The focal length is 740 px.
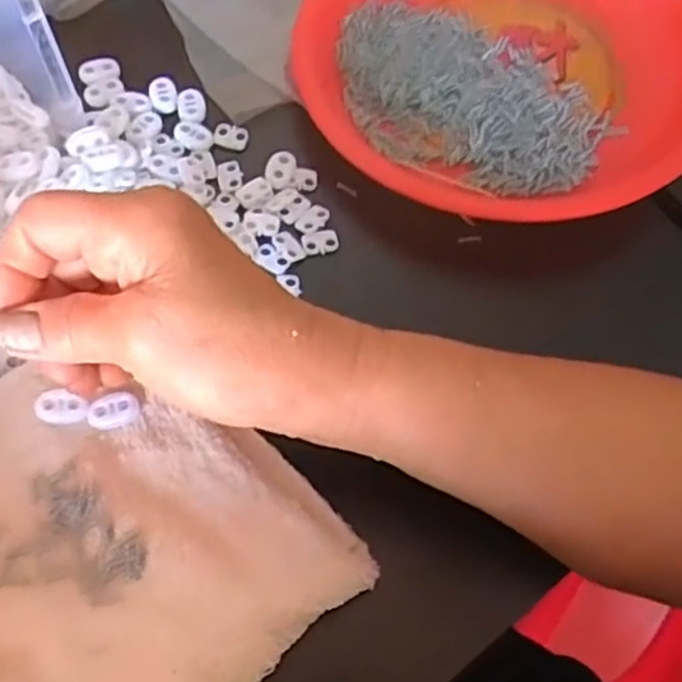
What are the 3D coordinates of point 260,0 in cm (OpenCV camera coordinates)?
(-4.9, -20.2, 45.4)

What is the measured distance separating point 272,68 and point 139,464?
24.6 centimetres

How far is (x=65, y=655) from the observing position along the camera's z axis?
0.26 metres

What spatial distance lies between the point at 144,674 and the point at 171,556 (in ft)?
0.14

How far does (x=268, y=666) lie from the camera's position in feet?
0.89

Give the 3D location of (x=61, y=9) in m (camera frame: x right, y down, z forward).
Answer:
(-0.159, -0.187, 0.424)

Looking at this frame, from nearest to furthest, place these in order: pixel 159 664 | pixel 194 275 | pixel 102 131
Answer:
1. pixel 194 275
2. pixel 159 664
3. pixel 102 131

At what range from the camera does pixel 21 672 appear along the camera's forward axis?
0.25 meters

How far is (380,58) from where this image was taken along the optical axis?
42.7 cm

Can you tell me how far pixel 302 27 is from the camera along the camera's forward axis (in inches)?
16.89

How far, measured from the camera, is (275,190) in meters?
0.39

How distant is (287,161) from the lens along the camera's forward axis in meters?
0.40

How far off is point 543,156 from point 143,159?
0.687 ft

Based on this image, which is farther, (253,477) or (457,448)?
(253,477)

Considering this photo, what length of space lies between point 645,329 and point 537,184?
0.12 meters

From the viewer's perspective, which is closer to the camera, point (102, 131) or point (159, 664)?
point (159, 664)

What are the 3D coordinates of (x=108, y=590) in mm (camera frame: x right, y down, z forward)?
(-90, 96, 274)

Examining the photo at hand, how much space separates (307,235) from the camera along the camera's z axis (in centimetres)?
38.0

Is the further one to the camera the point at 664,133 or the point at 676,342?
the point at 676,342

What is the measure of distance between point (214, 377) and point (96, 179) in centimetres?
18.4

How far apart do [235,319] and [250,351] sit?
0.037ft

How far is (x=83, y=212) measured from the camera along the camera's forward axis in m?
0.24

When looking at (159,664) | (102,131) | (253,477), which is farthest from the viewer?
(102,131)
